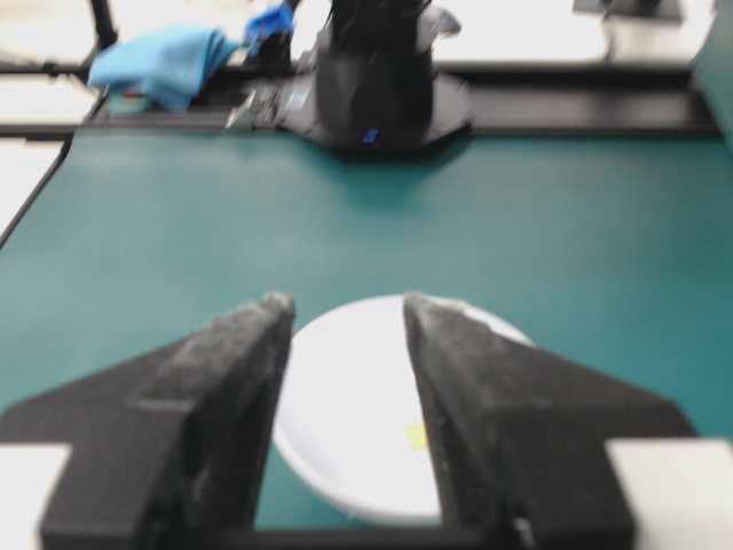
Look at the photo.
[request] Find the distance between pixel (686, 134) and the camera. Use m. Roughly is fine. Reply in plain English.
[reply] Seen from the camera, pixel (686, 134) lies at a depth of 0.71 m.
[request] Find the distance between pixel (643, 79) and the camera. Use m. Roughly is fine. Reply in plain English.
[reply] Seen from the camera, pixel (643, 79) lies at a depth of 0.79 m.
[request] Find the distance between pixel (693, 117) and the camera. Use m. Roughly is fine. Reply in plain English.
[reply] Seen from the camera, pixel (693, 117) lies at a depth of 0.73 m.
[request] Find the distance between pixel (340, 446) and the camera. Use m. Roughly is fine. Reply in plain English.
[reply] Seen from the camera, pixel (340, 446) lies at a depth of 0.41 m.
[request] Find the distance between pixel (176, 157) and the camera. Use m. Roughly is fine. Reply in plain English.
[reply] Seen from the camera, pixel (176, 157) lies at a depth of 0.70 m.
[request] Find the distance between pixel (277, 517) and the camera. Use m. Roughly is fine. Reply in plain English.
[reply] Seen from the camera, pixel (277, 517) lies at a depth of 0.40 m.
